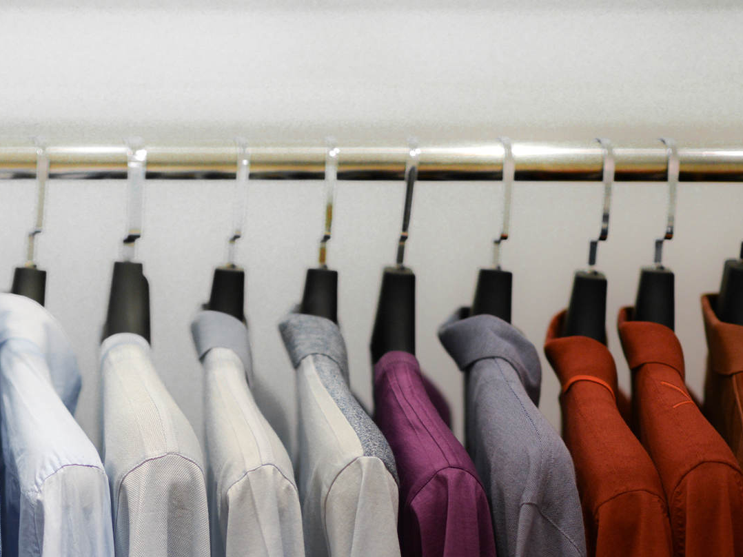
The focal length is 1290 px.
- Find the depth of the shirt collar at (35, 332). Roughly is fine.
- 87 centimetres
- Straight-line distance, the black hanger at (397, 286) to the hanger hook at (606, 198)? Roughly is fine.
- 16 centimetres
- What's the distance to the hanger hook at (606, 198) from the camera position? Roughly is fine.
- 92 centimetres
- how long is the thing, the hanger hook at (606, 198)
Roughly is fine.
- 9 centimetres
